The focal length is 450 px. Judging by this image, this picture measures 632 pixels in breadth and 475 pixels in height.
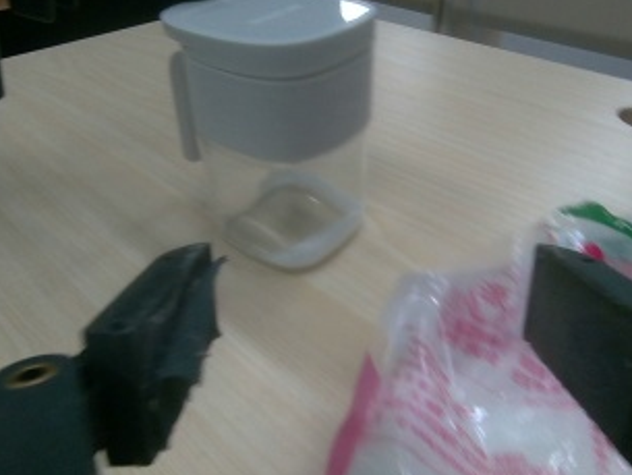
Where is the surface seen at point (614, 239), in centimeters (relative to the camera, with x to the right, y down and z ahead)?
(12.5, 0.1, 18.4)

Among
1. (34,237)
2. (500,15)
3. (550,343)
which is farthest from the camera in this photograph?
(500,15)

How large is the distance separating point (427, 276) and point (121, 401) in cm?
13.4

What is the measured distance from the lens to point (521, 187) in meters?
0.295

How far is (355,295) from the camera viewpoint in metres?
0.226

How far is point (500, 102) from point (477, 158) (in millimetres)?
105

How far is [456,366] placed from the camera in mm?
153

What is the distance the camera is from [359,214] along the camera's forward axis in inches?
9.99

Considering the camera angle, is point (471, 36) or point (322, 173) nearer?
point (322, 173)

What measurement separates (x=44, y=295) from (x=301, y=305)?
131mm

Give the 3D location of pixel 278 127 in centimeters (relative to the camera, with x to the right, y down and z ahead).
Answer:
(-1.5, -4.4, 18.2)

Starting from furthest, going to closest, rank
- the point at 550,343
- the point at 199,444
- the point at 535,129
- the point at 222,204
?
1. the point at 535,129
2. the point at 222,204
3. the point at 199,444
4. the point at 550,343

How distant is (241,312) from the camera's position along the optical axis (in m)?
0.220

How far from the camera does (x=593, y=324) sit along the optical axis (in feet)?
0.247

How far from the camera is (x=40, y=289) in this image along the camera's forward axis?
0.234m

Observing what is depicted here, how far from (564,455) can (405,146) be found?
9.86 inches

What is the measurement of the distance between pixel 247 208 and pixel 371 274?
0.240 ft

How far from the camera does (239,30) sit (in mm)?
179

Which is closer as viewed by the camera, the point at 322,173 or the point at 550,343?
the point at 550,343

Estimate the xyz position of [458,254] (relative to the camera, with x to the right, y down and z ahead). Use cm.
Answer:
(7.9, 0.9, 24.8)

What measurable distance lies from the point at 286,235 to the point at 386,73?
284 mm

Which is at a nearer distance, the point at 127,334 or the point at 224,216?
the point at 127,334

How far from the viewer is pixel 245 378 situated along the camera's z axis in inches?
7.57
